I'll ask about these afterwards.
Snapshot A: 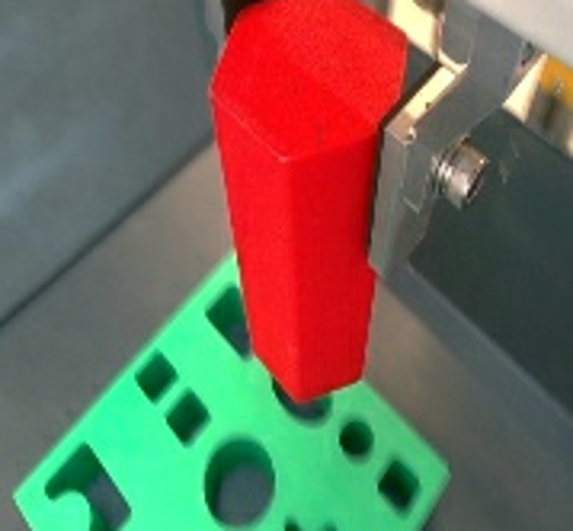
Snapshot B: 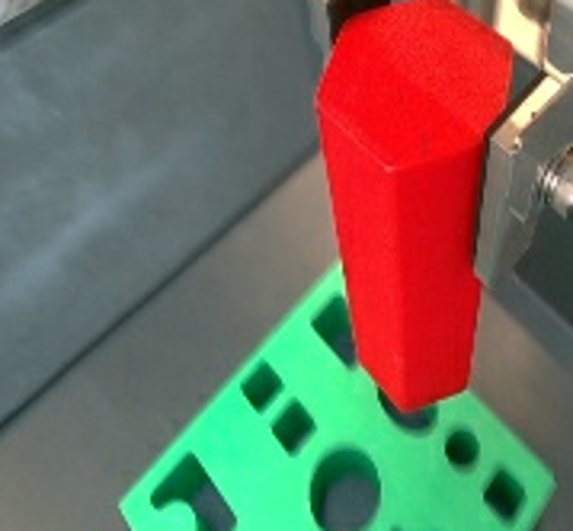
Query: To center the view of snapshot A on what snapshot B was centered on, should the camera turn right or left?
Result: Left.
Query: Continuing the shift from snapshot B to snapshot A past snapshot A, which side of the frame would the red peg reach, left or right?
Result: Left.
